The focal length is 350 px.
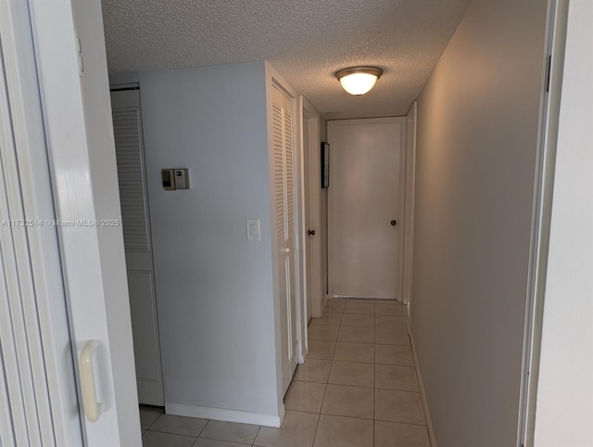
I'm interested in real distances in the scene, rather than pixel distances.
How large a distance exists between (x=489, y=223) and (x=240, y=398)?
1826 millimetres

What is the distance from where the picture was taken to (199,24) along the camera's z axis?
1.41 meters

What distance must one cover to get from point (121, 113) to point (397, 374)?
2.63m

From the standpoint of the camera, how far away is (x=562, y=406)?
74 centimetres

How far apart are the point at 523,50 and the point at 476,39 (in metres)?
0.45

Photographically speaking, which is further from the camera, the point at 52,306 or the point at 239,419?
the point at 239,419

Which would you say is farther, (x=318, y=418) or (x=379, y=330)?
(x=379, y=330)

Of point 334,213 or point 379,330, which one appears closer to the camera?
point 379,330

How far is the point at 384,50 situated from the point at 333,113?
1.89 metres

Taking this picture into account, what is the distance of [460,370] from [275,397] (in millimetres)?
1180

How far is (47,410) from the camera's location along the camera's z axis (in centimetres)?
60

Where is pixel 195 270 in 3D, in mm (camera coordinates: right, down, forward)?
(-624, 288, 2166)

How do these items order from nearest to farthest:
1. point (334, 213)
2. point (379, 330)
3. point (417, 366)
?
point (417, 366) → point (379, 330) → point (334, 213)

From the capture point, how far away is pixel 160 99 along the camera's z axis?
2066mm

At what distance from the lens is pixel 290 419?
222 centimetres

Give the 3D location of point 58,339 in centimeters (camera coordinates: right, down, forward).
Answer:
(-41, 20, 61)

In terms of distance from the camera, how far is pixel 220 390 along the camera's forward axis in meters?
2.23

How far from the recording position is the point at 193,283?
2.18 metres

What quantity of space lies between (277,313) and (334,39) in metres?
1.53

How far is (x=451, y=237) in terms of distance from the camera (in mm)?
1604

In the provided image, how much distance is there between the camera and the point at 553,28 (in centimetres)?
67

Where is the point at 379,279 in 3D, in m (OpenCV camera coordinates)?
(1.00, 0.67, 4.23)

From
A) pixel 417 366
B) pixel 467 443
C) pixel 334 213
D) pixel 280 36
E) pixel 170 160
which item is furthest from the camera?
pixel 334 213
